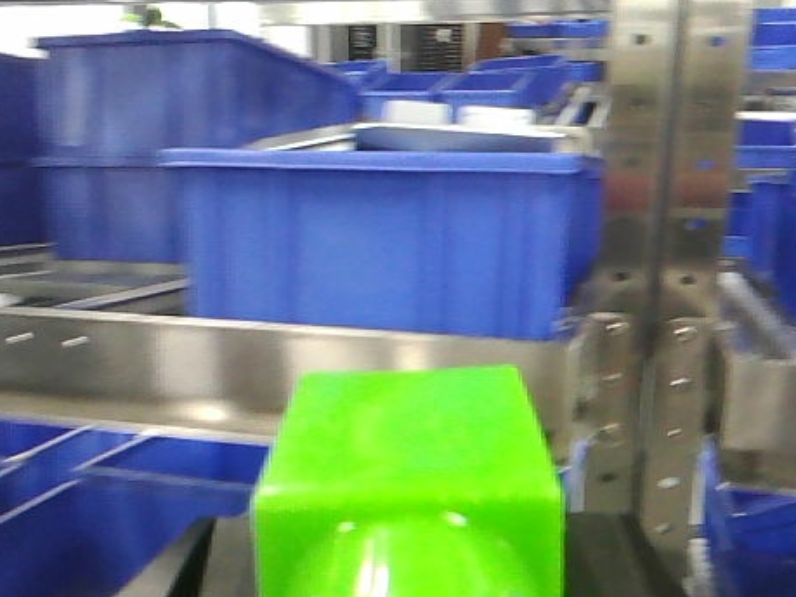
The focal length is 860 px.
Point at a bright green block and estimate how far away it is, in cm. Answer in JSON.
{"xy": [411, 542], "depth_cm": 8.6}
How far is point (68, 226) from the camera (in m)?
1.14
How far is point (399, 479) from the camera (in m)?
0.09
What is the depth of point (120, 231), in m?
1.12
